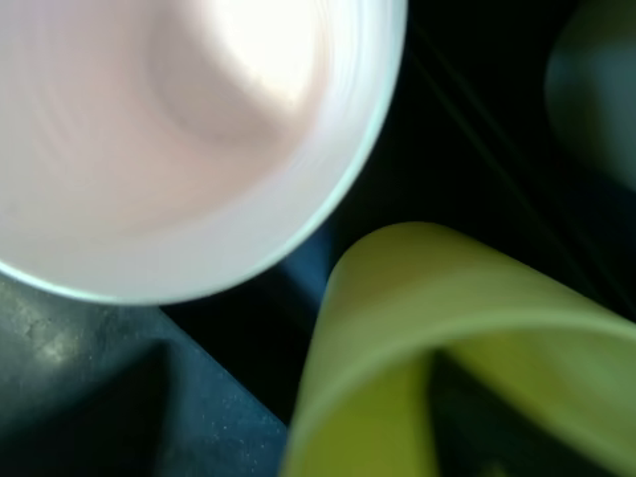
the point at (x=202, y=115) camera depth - 0.132 m.
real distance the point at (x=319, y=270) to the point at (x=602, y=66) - 0.102 m.
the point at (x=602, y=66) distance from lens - 0.119 m.
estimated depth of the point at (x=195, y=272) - 0.067 m.
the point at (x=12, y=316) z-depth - 0.160 m.
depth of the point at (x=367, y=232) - 0.158 m.
